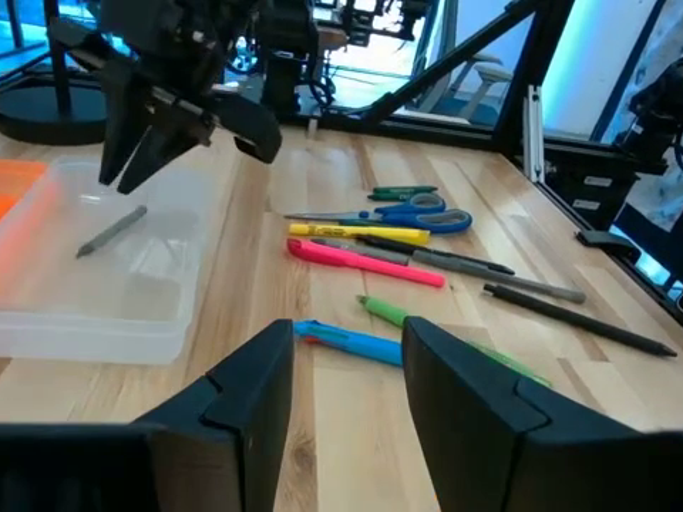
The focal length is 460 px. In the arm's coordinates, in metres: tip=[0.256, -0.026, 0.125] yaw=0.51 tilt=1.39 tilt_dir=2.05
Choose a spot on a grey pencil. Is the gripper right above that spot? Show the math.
Grey pencil: pixel (110, 232)
Spot straight below the gripper: below the picture
Offset right in the picture: about -0.160 m
Offset up in the picture: about 0.261 m
Picture right, in the arm's axes = (cos(yaw), sin(yaw)) = (cos(0.51), sin(0.51)) = (0.873, 0.488)
Picture up, in the arm's axes = (-sin(yaw), cos(yaw)) = (-0.488, 0.873)
Move = offset right * picture right + offset up * picture up = -0.160 * (0.873, 0.488) + 0.261 * (-0.488, 0.873) = (-0.267, 0.150) m
New position = tip + move = (0.256, -0.026) + (-0.267, 0.150) = (-0.011, 0.124) m
Distance to move = sqrt((-0.267)^2 + 0.150^2) = 0.306 m
Lined up (within 0.02 m)? 0.306 >= 0.02, so no
